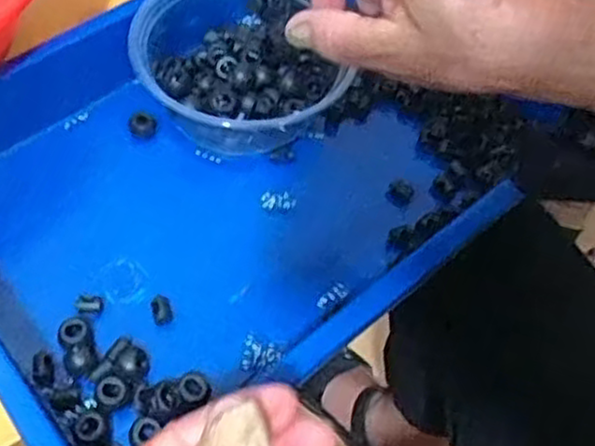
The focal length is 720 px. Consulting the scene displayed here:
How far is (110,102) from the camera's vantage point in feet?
1.491

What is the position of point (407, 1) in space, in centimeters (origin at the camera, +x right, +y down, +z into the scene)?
(4.4, -9.0, 29.3)

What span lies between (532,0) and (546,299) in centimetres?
28.4

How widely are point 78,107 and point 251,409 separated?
0.282 m

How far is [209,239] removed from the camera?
1.386 feet

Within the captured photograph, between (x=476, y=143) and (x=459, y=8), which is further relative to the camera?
(x=476, y=143)

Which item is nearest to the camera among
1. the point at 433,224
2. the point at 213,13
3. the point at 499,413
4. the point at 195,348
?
the point at 195,348

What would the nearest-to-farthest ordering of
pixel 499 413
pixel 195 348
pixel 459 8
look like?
pixel 459 8 → pixel 195 348 → pixel 499 413

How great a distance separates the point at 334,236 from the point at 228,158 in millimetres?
81

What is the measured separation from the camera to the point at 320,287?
41.3 cm

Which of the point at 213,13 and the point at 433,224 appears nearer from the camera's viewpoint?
the point at 433,224

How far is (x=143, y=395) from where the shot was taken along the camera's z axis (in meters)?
0.359

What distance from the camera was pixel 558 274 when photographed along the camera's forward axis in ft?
1.717

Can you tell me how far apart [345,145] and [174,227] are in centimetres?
12.7

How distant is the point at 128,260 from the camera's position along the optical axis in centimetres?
40.8

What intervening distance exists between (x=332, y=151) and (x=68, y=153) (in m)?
0.169

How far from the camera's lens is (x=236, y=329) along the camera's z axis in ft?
1.284

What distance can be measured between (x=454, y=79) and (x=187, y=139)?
19.8cm

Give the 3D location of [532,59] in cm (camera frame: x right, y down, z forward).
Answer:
(9.0, -6.4, 29.0)

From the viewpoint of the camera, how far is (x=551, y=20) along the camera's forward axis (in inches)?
11.39

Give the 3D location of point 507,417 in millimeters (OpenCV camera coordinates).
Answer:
(140, 132, 528)

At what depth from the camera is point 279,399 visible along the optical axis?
258 mm

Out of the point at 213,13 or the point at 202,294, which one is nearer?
the point at 202,294
